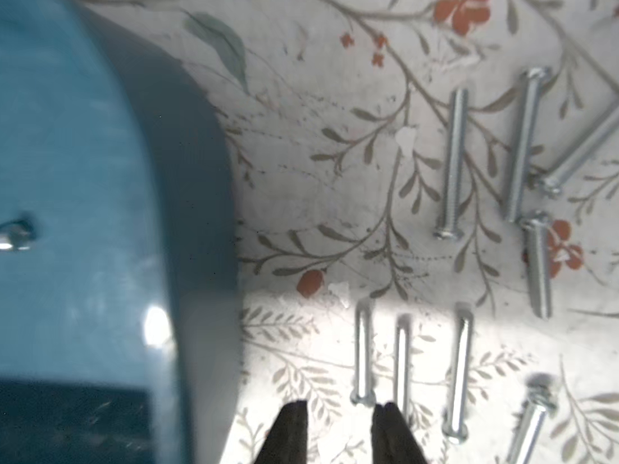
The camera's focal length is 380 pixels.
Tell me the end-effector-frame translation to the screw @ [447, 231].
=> right by 1.2 inches / up by 1.2 inches / forward by 1.5 inches
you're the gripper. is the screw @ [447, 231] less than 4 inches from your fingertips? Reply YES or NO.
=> YES
